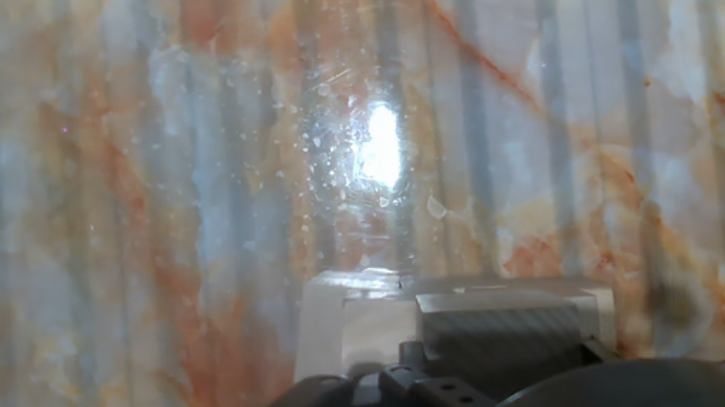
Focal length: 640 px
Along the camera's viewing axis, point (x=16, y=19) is 37.3cm out.
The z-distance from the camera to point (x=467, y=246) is 35.5cm.
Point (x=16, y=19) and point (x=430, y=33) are 23.4cm apart.
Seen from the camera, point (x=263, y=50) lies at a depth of 36.6cm.
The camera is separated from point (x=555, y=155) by 35.5cm.
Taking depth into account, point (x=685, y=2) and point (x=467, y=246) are 18.4cm apart.
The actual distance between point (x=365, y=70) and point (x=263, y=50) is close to 5.9cm.
